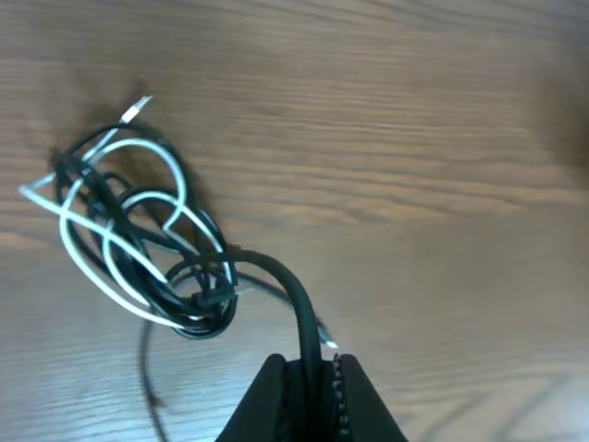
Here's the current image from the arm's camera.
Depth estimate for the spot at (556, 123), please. approximately 476 millimetres
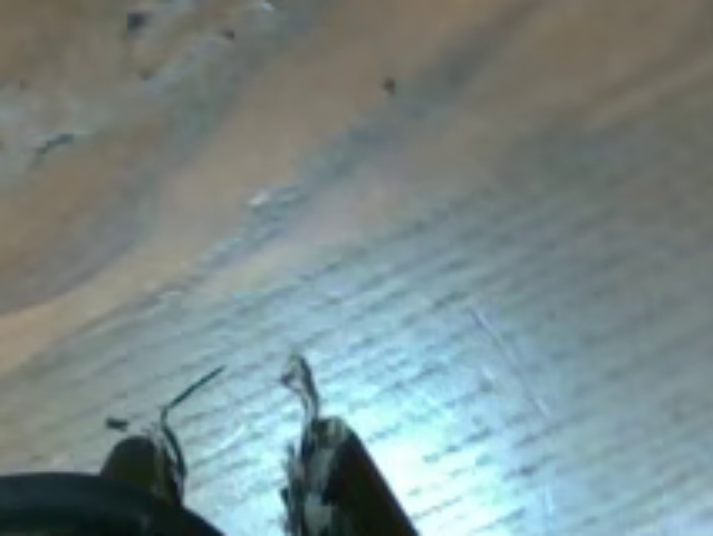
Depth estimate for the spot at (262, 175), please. approximately 194 millimetres
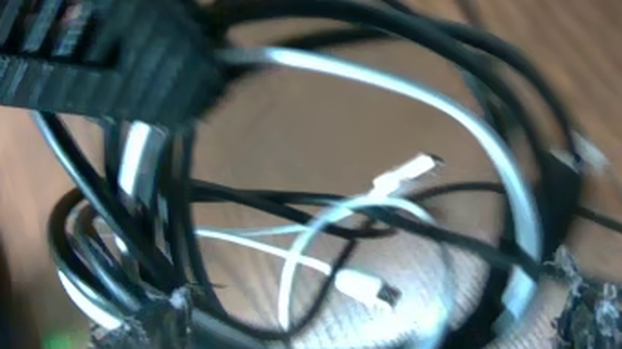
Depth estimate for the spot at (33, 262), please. approximately 485 millimetres
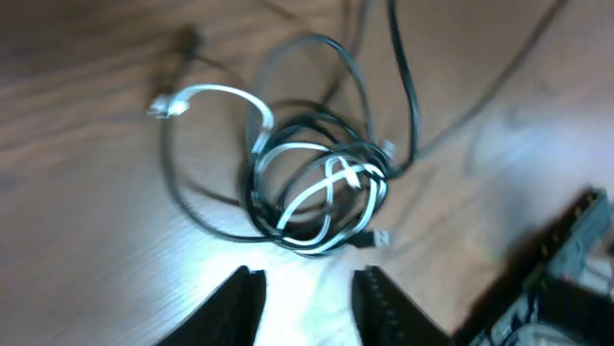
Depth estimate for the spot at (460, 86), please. approximately 348 millimetres
